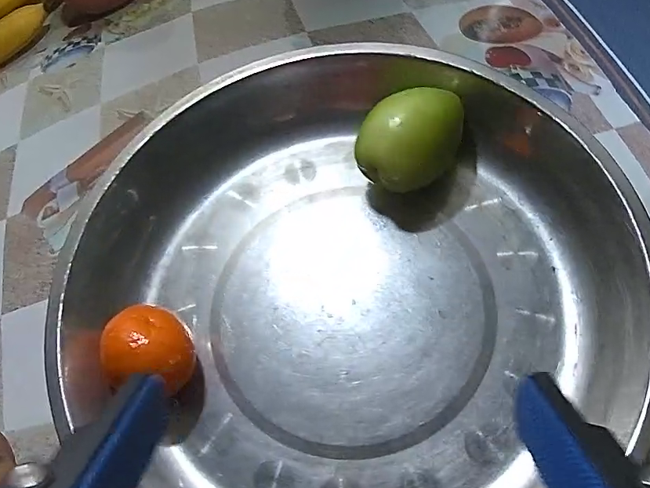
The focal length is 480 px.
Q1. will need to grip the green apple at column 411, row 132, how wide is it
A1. Around 0.041 meters.

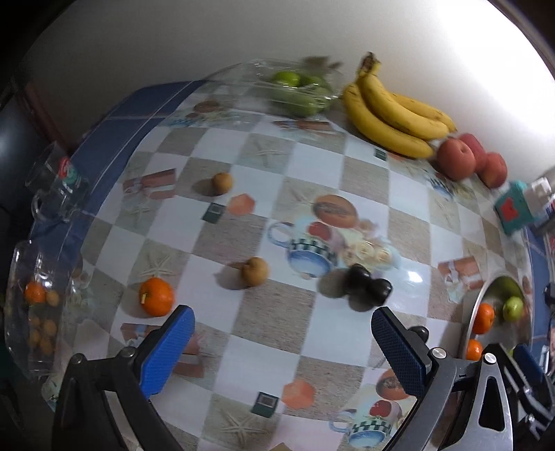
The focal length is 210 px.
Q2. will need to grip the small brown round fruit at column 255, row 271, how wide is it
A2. Around 0.025 meters.

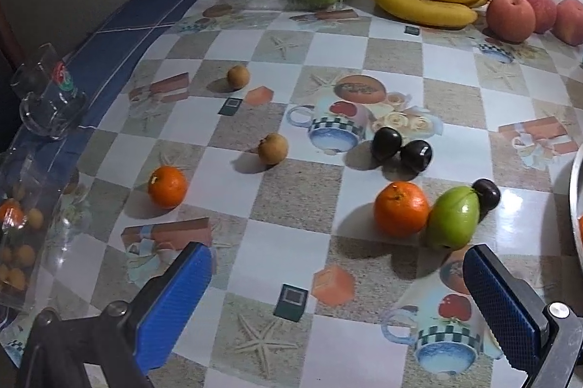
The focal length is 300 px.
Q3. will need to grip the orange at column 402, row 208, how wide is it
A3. Around 0.039 meters.

